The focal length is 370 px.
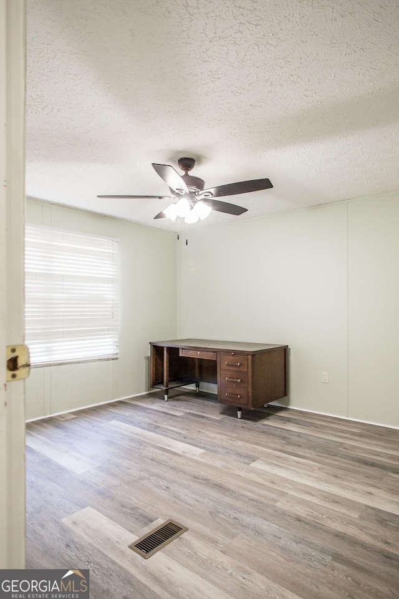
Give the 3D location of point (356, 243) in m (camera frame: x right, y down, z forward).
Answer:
(1.63, -0.59, 3.81)

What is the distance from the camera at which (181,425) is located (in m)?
3.64

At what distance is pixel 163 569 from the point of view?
1.65 meters

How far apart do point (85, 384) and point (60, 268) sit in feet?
4.46

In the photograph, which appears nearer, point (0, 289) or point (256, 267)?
point (0, 289)

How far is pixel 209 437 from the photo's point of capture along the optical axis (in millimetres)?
3334

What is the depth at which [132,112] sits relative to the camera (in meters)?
2.14

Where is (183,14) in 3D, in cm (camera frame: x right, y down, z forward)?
(-6, -112, 144)

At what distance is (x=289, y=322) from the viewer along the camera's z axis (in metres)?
4.27

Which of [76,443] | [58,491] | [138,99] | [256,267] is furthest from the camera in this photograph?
[256,267]

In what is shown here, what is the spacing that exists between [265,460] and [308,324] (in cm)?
176

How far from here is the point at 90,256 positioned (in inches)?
171

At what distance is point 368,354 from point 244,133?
2533 millimetres

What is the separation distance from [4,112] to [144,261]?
13.8 feet

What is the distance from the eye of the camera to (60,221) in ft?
13.4

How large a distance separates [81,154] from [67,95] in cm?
78

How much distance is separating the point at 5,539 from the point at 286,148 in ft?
8.70

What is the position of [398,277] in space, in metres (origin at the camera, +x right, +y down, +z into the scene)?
(1.93, -0.21, 3.55)

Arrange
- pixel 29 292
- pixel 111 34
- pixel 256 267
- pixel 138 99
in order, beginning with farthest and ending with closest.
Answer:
1. pixel 256 267
2. pixel 29 292
3. pixel 138 99
4. pixel 111 34

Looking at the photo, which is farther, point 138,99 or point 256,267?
point 256,267

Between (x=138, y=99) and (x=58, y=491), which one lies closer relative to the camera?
(x=138, y=99)

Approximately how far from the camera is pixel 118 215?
4469mm

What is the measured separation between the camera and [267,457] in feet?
9.44
